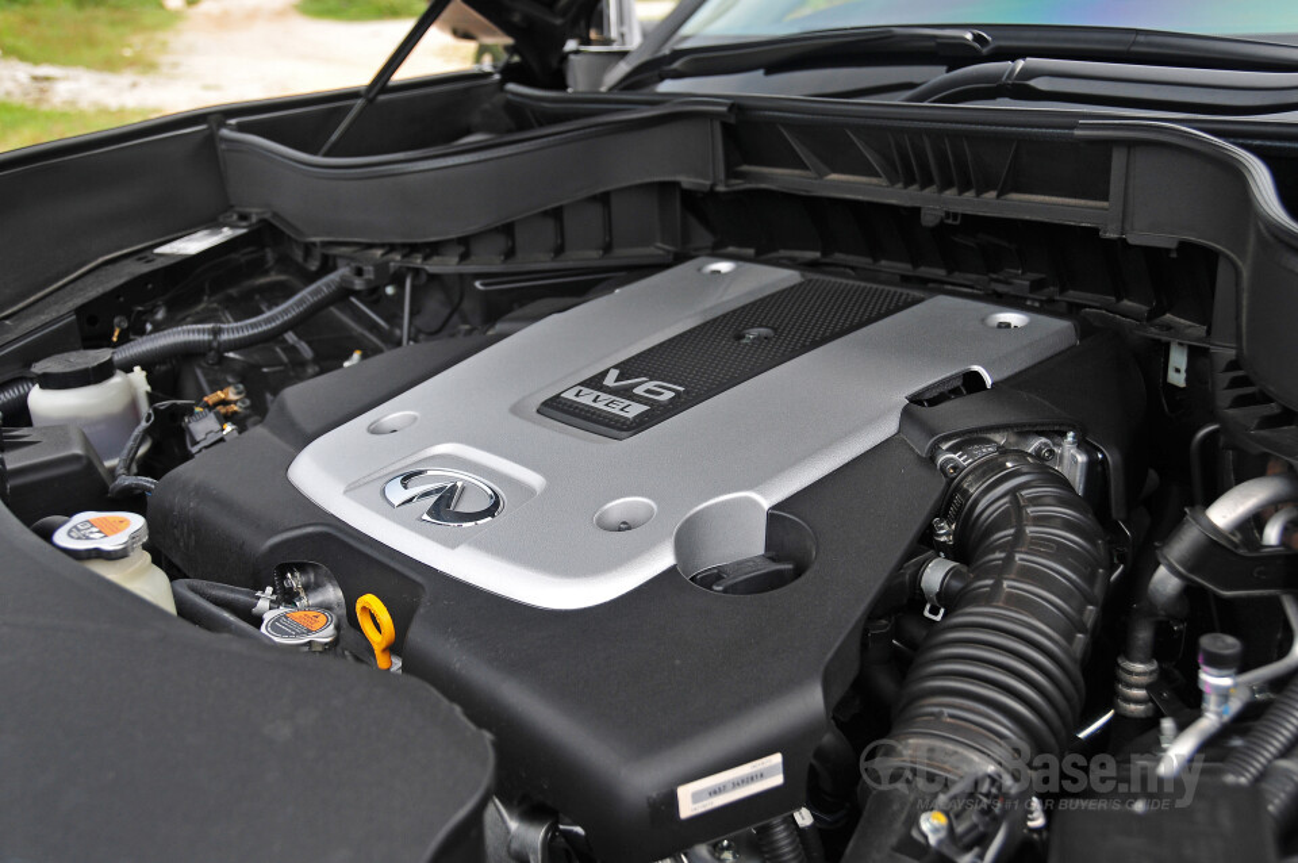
(1) Hey, how wide's the ribbed rubber tube near (1012,612)?
Solution: 0.3 feet.
